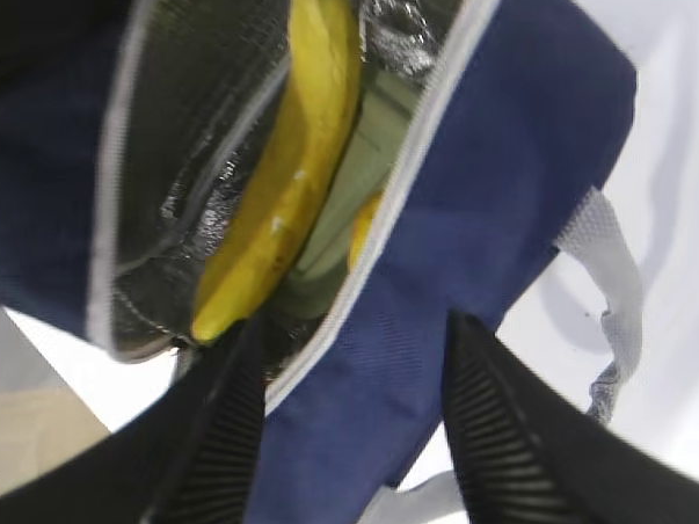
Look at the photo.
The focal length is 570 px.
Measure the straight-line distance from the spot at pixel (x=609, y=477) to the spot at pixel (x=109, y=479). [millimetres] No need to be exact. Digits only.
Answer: 57
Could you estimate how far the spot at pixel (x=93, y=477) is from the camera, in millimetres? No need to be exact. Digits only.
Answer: 68
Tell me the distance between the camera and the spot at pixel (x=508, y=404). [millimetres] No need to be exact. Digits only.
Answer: 84
